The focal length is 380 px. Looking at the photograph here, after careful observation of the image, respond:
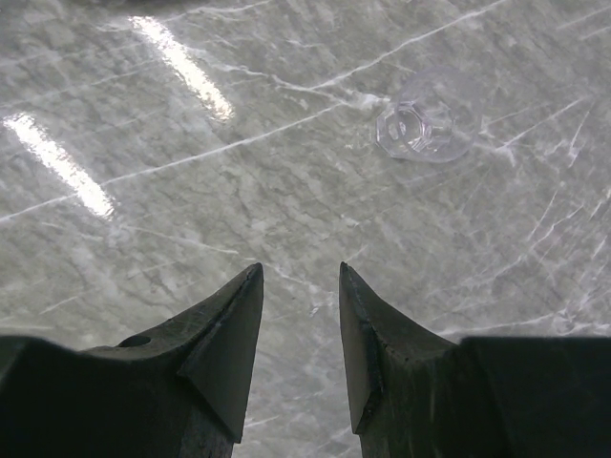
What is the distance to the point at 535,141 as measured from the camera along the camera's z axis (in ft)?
1.14

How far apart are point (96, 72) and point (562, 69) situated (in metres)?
0.40

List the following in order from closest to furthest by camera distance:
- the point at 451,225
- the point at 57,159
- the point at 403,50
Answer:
the point at 57,159 → the point at 403,50 → the point at 451,225

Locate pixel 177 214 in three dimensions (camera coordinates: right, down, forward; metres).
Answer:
(-0.109, -0.010, 0.301)

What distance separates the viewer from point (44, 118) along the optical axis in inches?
11.01

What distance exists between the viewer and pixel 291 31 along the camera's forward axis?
0.993 ft

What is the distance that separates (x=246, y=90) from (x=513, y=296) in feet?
1.01

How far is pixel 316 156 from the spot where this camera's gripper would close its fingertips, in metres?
0.18

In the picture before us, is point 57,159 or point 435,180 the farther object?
point 435,180

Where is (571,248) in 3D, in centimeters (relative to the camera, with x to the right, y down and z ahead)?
(25.3, 2.1, 36.3)

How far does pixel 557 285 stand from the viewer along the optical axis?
1.196 ft

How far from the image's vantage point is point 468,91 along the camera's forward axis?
0.33 metres

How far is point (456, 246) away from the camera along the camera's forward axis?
34.3 centimetres

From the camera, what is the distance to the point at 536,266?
1.177ft

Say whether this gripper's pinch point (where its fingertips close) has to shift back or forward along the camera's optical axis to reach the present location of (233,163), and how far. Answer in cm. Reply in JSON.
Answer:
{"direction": "forward", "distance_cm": 15.6}

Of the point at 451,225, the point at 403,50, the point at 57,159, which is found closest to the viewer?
the point at 57,159

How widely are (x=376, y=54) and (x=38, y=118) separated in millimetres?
270

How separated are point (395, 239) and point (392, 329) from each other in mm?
256

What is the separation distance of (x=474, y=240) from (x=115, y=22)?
1.144ft

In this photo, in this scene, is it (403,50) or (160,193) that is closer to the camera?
(160,193)

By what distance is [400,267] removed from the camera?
336 mm

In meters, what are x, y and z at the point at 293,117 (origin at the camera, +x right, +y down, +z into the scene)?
(-0.016, -0.090, 0.309)

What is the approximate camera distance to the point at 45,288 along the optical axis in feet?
0.95

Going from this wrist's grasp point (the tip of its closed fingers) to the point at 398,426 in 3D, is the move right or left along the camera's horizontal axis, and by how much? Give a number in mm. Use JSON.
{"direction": "right", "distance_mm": 18}

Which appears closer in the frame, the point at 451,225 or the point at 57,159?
the point at 57,159

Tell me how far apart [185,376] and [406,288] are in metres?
0.30

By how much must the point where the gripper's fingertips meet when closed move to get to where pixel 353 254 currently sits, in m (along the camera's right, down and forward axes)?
(0.041, 0.005, 0.179)
